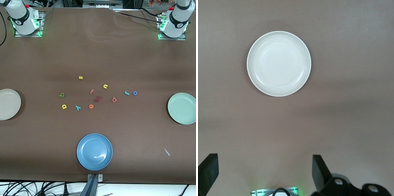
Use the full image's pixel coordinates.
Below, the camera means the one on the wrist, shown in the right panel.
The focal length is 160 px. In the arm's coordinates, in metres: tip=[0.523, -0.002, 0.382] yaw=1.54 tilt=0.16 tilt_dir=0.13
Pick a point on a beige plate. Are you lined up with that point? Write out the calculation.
Beige plate: at (279, 64)
Going straight down, the gripper lands at: (269, 87)
Offset right in the image ~ 0.032 m
Offset up in the image ~ 0.076 m
Image right, in the arm's axes = (cos(yaw), sin(yaw)) = (cos(1.54), sin(1.54)) = (0.031, 1.000)
Image up, in the arm's axes = (-sin(yaw), cos(yaw)) = (-1.000, 0.031)
Move = offset right * image right + offset up * image up = 0.032 * (0.031, 1.000) + 0.076 * (-1.000, 0.031) = (-0.075, 0.034) m
New position = tip + move = (0.523, -0.002) + (-0.075, 0.034) = (0.448, 0.032) m
Length of the move = sqrt((-0.075)**2 + 0.034**2) = 0.082 m
Lined up (within 0.02 m)? 0.082 >= 0.02, so no
